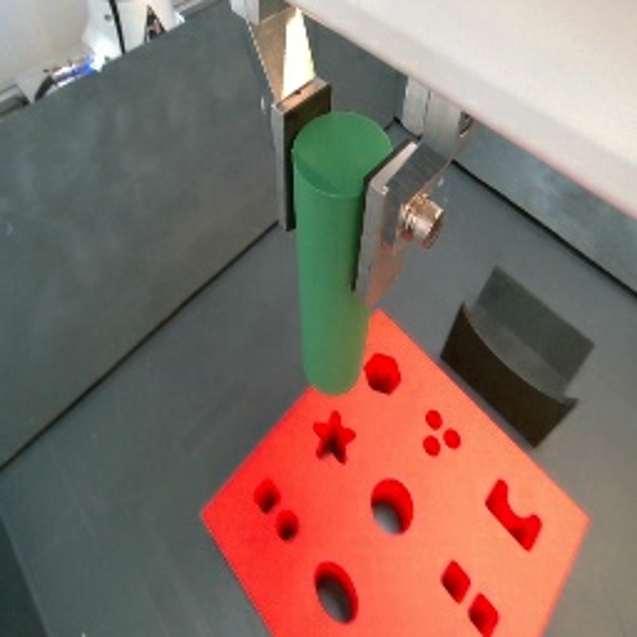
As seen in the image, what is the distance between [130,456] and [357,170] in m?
0.36

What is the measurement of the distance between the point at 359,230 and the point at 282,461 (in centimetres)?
24.0

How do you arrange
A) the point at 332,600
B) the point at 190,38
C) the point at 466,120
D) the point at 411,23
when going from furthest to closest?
the point at 190,38
the point at 332,600
the point at 466,120
the point at 411,23

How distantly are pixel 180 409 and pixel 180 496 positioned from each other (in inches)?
2.75

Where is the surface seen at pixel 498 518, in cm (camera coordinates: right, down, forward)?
(16.5, 13.0, 34.0)

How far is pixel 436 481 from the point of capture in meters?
0.33

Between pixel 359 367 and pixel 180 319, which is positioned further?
pixel 180 319

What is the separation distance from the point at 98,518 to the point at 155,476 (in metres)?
0.06

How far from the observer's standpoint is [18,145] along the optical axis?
0.37 meters

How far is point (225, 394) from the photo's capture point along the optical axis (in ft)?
1.38

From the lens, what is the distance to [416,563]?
302 mm

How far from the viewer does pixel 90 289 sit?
409mm

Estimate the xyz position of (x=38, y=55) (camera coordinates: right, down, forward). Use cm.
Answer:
(-48.3, -35.3, 68.5)

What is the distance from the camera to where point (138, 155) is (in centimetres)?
42.8

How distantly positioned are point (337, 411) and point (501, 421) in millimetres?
185

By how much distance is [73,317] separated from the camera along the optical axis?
40.2 centimetres

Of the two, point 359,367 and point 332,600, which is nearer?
point 359,367

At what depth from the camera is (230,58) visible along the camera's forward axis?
0.48 m

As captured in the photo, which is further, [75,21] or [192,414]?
[75,21]

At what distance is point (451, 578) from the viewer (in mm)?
314

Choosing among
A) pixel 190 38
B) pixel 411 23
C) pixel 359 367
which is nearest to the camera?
pixel 411 23

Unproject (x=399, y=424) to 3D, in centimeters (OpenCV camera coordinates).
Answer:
(8.0, 7.0, 35.3)

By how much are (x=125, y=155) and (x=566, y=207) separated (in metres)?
0.55
